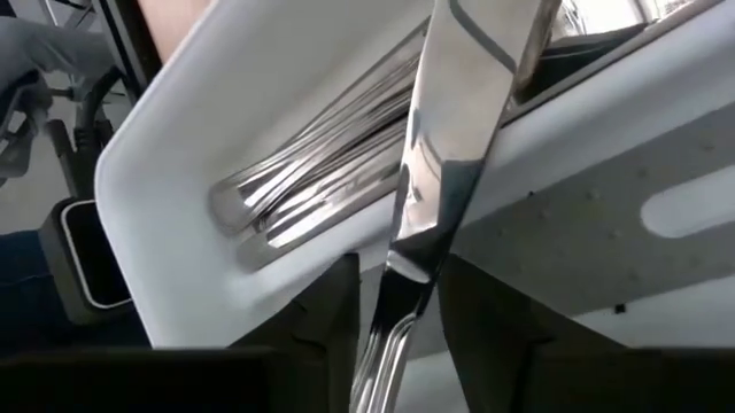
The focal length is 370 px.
(1) Quick one: depth of the slim shiny utensil @ column 434, row 178?
Solution: It's 0.081 m away.
(2) Compute the x-y correction (tool frame, no approach) needed to point the gripper at the slim shiny utensil @ column 434, row 178.
Solution: 0.005 m to the right and 0.033 m up should do it.
